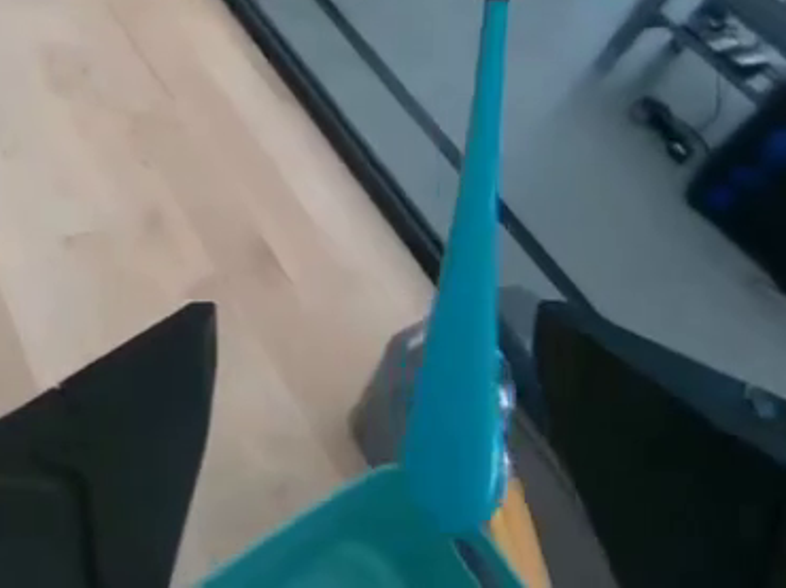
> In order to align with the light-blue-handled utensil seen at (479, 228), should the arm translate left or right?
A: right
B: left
A
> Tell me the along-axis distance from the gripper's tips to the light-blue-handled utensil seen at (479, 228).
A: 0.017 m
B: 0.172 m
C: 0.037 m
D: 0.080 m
C
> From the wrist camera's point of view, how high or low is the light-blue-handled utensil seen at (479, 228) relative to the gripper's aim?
Up by 0.002 m.
